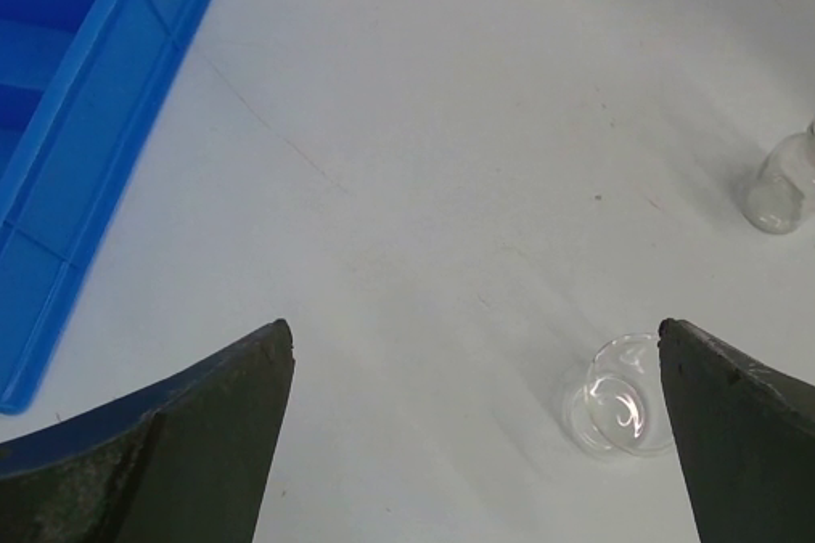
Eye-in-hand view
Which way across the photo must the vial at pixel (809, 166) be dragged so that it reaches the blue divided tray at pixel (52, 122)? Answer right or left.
Left.
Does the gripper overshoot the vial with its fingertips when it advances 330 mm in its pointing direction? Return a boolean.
True
